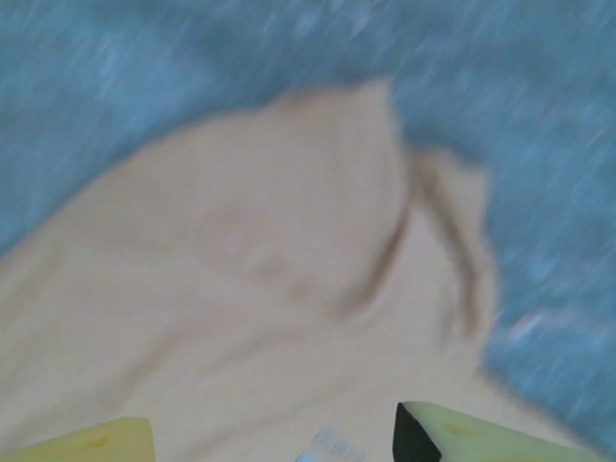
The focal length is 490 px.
Q1. How far apart are the point at (566, 208) and the point at (207, 56) in real space, point to point, in m? Tell me briefly.
A1. About 0.182 metres.

Q2. How far apart are the point at (41, 289) and the point at (148, 247) in real space, point to point, in m? Tell me briefly.
A2. About 0.048 metres.

Q3. How far apart are the point at (324, 102) and the point at (544, 46) in real space, point to point, in m? Tell me briefly.
A3. About 0.108 metres.

Q4. Which is nearer to the camera, would you say: the point at (566, 208) or the point at (148, 247)? Tell me briefly.
A4. The point at (148, 247).

Q5. So how far away from us is the point at (41, 289) in this picture, in m? Tell me briefly.
A5. Roughly 0.195 metres.

Q6. What's the depth of the point at (544, 46) in this frame, in m? Answer in a sentence.
A6. It's roughly 0.237 metres from the lens.

Q7. Give me the depth of the point at (324, 102). [m] Answer in a sentence.
A7. It's 0.216 metres away.

